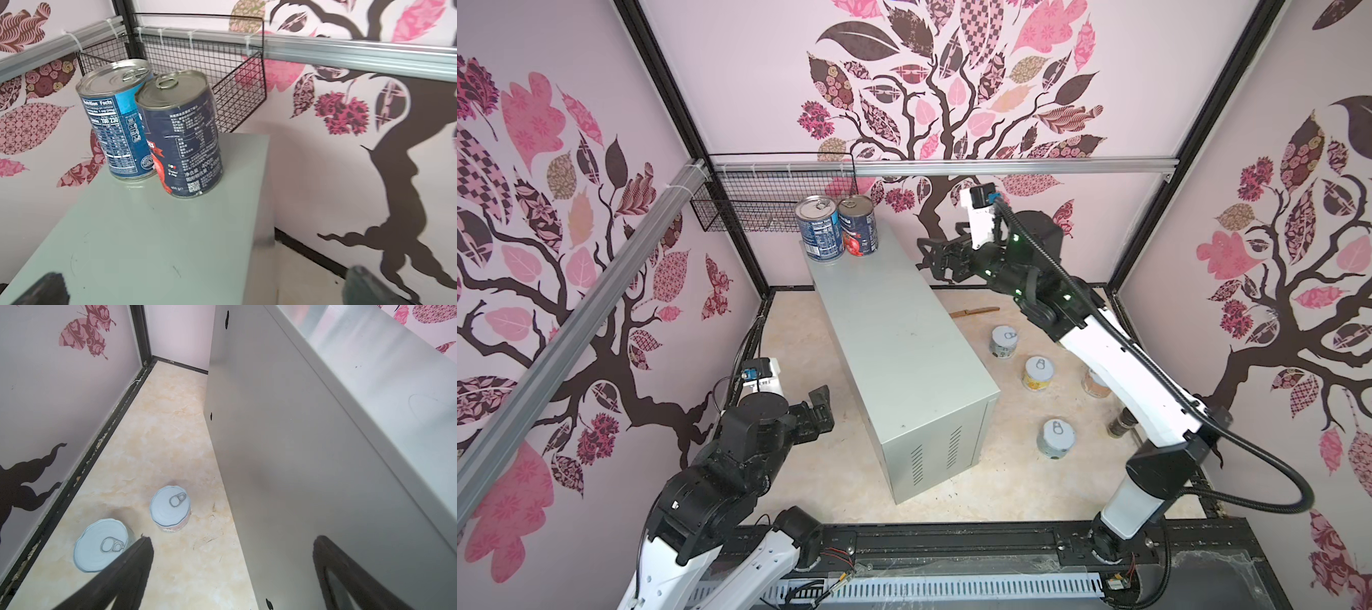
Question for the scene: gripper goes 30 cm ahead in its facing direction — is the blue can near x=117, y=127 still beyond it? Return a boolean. False
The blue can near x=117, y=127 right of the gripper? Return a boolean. False
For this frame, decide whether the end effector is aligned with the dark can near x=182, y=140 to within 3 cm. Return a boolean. False
